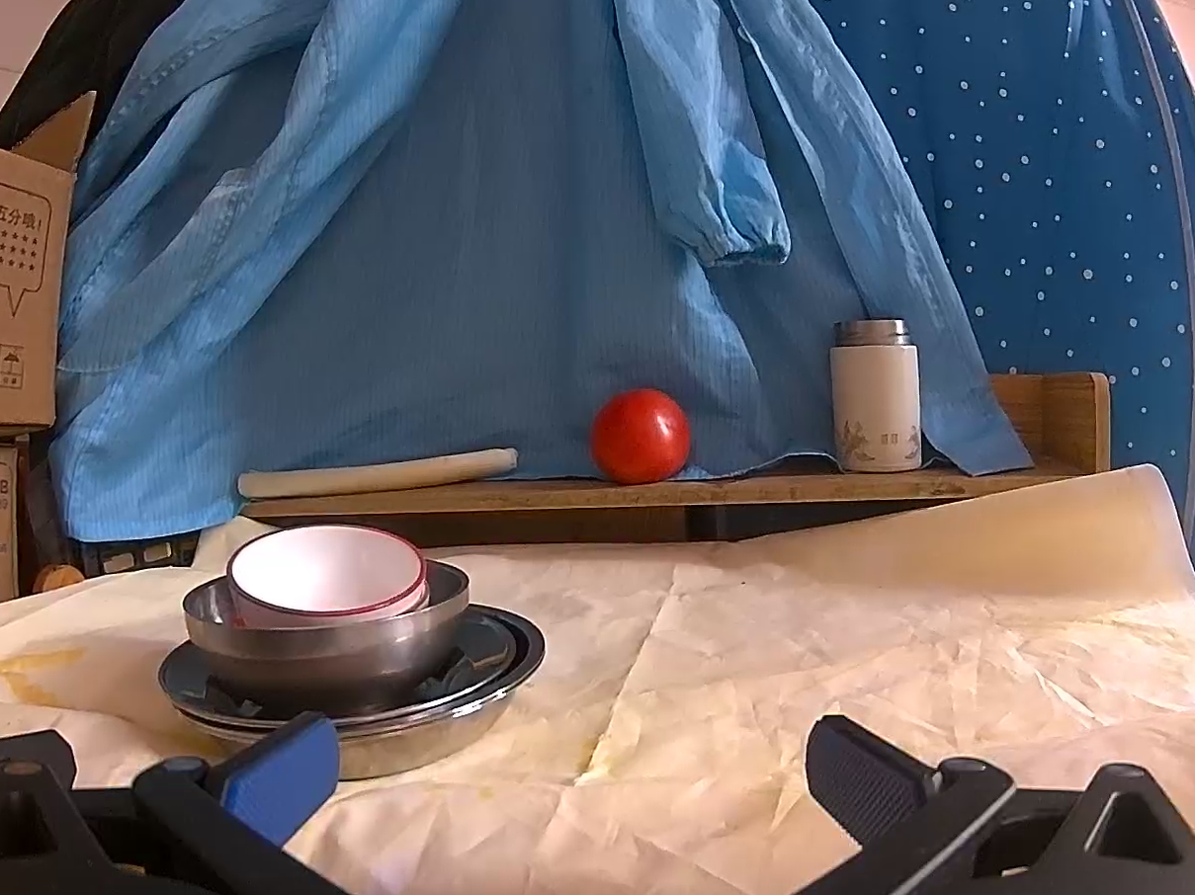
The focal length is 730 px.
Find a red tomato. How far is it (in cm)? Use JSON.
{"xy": [642, 431], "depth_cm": 49.9}
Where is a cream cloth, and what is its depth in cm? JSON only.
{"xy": [1044, 631], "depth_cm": 32.5}
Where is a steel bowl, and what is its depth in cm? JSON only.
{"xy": [357, 667], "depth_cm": 26.2}
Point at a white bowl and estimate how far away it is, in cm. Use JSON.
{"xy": [302, 573], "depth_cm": 29.8}
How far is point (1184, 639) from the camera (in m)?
0.275
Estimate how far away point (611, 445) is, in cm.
50.8
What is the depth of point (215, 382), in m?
0.549
